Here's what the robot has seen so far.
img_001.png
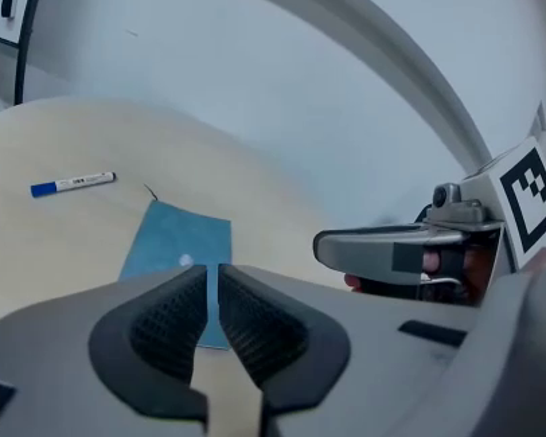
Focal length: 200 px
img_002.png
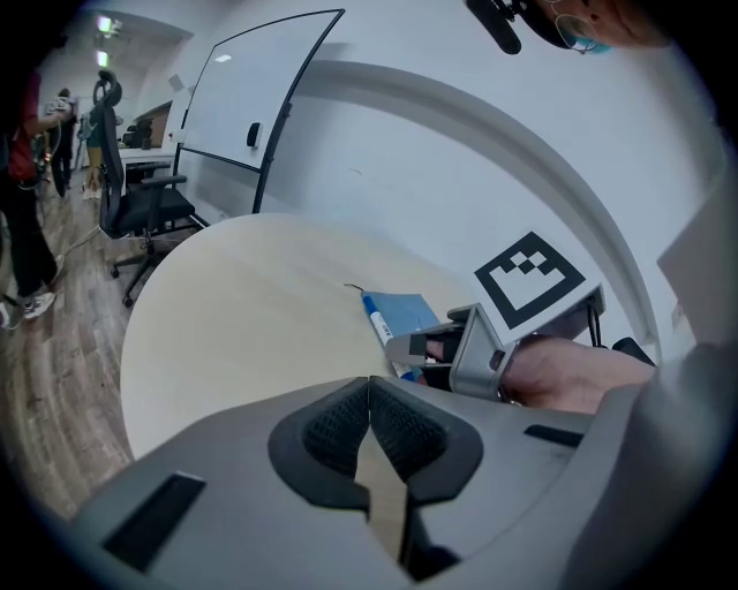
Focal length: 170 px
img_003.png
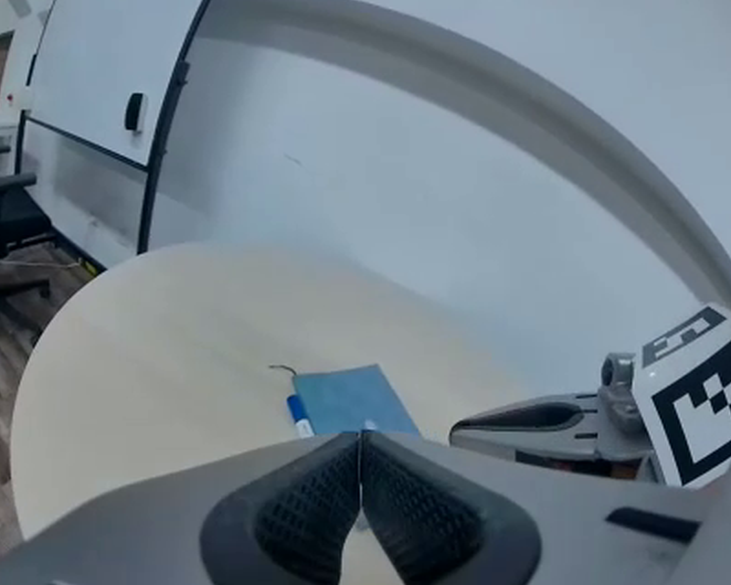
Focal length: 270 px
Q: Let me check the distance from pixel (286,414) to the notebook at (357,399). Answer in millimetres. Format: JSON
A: {"estimate_mm": 110}
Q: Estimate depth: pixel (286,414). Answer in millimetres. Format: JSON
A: {"estimate_mm": 330}
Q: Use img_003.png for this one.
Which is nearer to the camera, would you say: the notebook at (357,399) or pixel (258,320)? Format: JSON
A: {"estimate": "notebook at (357,399)"}
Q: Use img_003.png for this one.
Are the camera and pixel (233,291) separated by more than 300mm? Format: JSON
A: {"estimate": true}
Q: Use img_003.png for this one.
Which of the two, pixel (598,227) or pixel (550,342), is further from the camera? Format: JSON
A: {"estimate": "pixel (550,342)"}
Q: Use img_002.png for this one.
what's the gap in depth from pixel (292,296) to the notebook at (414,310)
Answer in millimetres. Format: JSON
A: {"estimate_mm": 101}
